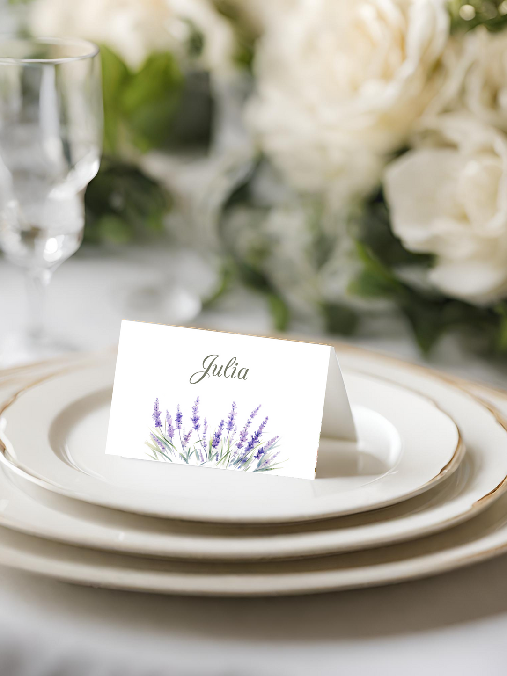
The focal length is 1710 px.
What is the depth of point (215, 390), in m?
0.70
